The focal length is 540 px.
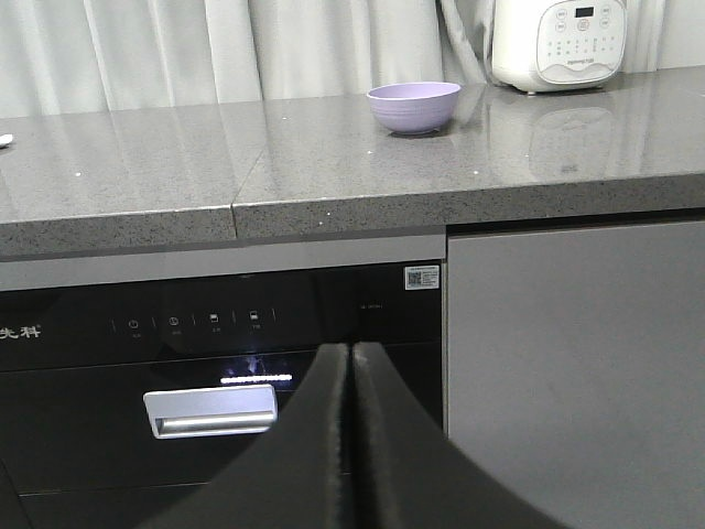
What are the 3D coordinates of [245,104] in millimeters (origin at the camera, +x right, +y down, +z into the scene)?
(-219, -297, 1141)

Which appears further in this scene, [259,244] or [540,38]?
[540,38]

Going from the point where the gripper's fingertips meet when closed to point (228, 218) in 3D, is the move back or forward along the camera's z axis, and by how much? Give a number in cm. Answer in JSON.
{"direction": "forward", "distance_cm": 46.4}

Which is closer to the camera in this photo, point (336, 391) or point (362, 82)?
point (336, 391)

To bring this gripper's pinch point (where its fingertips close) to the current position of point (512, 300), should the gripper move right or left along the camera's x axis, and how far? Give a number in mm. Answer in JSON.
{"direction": "right", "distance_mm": 187}

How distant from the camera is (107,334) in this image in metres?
0.667

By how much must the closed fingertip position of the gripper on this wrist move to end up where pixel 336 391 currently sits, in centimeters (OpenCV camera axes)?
(-0.3, -0.5, -2.5)

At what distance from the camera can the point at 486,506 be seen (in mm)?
64

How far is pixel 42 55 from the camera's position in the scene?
3.752ft

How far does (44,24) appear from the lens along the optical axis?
3.653ft

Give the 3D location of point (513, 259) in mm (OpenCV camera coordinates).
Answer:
(182, 12, 622)

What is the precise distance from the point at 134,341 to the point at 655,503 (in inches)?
29.47

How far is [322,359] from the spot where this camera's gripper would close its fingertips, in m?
0.015

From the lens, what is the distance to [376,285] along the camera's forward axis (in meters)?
0.641

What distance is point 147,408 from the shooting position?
71.7 cm

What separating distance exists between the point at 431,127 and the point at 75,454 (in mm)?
658

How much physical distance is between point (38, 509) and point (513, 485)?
2.211ft

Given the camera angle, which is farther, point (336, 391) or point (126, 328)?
point (126, 328)

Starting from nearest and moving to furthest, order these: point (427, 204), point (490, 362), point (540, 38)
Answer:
point (427, 204) → point (490, 362) → point (540, 38)

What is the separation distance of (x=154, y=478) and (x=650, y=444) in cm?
67.2

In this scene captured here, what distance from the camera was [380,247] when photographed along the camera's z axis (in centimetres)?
61.8

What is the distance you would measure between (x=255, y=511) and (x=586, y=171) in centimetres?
60.5

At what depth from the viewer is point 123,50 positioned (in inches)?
44.73

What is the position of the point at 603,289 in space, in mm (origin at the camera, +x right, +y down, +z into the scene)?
(287, 47, 638)

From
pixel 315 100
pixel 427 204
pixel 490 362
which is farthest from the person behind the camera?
pixel 315 100

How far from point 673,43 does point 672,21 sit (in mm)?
44

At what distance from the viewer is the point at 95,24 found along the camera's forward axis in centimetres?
110.6
